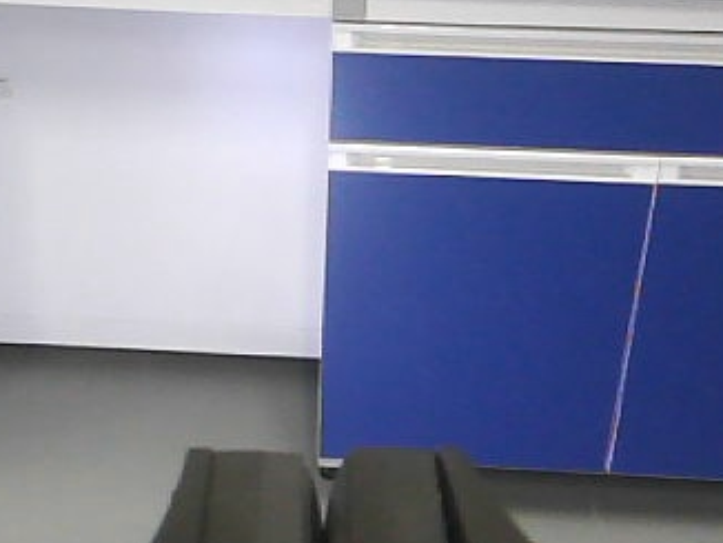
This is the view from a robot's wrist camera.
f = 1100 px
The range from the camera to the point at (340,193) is 1.34 meters.
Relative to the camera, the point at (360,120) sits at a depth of 1.29 meters.
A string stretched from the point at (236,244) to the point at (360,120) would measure 0.53 meters.
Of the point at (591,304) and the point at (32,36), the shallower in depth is the point at (591,304).
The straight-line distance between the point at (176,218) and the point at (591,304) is 0.69 meters.
